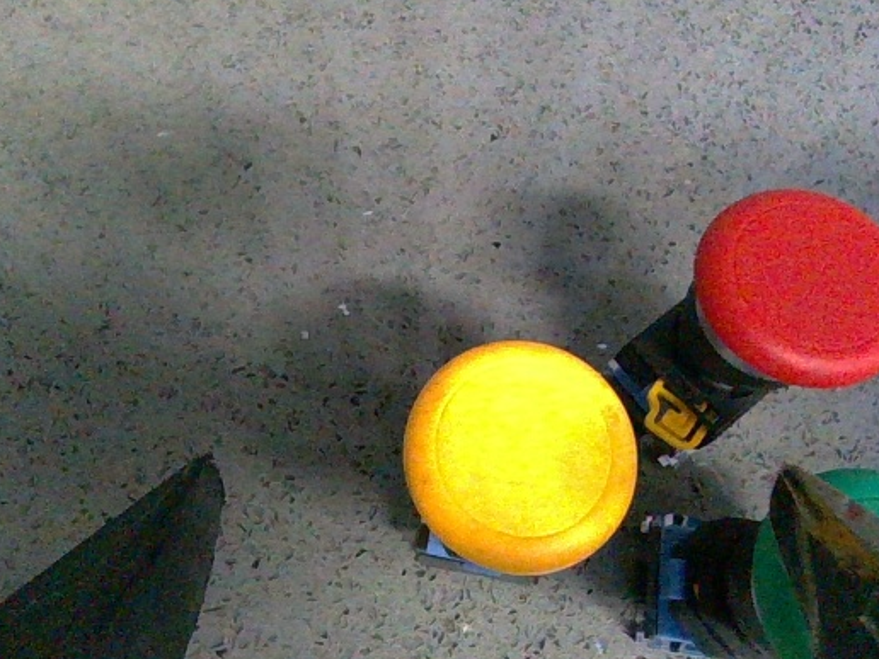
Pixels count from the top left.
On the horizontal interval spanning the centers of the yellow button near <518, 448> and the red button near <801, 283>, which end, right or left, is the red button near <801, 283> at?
Right
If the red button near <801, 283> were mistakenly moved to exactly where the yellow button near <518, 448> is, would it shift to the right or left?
Left
